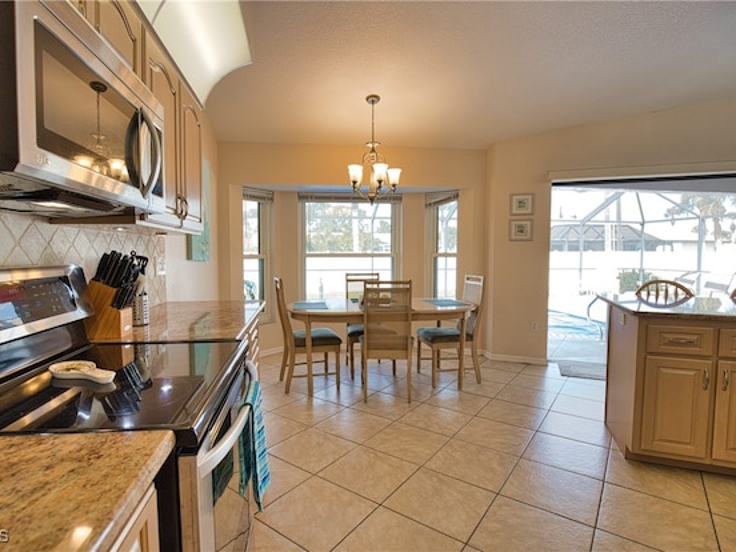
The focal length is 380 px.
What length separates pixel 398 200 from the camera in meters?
4.88

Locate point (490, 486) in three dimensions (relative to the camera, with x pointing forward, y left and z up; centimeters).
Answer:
(205, -64, -111)

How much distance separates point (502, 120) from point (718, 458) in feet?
9.93

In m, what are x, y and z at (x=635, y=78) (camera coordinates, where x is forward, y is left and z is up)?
(3.10, -2.07, 1.54)

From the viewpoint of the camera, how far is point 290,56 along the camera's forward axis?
8.31 feet

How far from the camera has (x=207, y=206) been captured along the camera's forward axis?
3.41 metres

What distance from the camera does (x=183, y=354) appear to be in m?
1.34

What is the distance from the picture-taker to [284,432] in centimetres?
258

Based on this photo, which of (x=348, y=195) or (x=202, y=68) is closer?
(x=202, y=68)

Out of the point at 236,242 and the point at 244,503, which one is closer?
the point at 244,503

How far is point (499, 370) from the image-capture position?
4.10m

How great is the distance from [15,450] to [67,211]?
871 millimetres

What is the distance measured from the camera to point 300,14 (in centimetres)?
212

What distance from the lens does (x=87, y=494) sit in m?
0.53

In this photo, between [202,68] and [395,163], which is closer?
[202,68]

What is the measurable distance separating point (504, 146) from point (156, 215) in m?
3.85

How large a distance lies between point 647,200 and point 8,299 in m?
7.18

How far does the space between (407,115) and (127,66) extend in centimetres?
281

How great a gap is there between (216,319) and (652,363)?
243 centimetres

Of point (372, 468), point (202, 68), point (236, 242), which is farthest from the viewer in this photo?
point (236, 242)

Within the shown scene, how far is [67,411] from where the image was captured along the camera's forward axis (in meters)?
0.82

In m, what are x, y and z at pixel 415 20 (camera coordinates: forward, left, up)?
(2.22, -0.27, 1.47)

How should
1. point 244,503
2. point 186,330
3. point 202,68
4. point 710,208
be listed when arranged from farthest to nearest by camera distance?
1. point 710,208
2. point 202,68
3. point 186,330
4. point 244,503
